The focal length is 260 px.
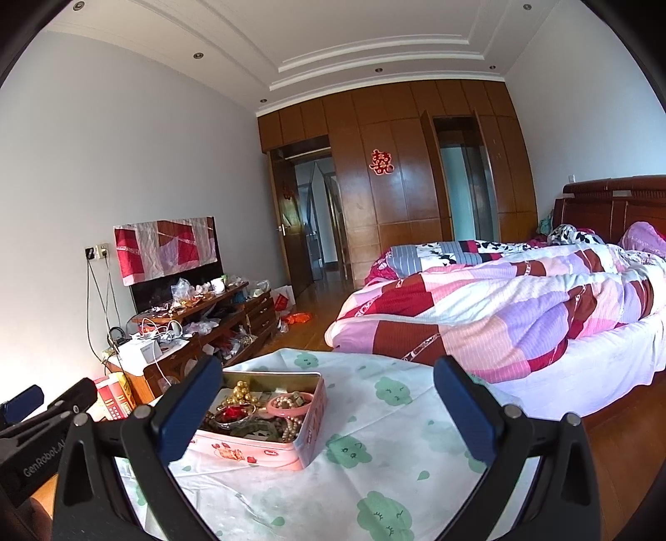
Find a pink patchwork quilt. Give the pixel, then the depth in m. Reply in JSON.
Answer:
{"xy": [520, 304], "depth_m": 0.515}

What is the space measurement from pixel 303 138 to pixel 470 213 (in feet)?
8.615

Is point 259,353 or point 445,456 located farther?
point 259,353

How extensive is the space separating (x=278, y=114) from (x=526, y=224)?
3.672m

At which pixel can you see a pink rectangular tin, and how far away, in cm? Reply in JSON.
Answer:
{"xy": [267, 452], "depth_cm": 23.3}

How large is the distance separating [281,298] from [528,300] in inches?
99.68

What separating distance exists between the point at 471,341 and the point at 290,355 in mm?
408

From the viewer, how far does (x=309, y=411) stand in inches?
10.95

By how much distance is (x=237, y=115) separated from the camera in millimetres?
2595

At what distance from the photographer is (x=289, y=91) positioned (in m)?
2.620

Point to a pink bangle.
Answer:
[287,406]

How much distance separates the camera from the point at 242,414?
311 millimetres

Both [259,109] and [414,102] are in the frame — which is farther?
[259,109]

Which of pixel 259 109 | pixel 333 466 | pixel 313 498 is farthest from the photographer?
pixel 259 109

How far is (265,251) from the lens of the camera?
301.6 cm

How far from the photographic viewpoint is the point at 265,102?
2803 millimetres

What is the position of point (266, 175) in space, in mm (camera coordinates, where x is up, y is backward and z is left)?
(1497, -3222, 805)

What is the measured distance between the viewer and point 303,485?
211 mm

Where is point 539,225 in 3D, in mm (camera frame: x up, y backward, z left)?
(672, -2094, -2465)

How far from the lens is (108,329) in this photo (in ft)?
3.566
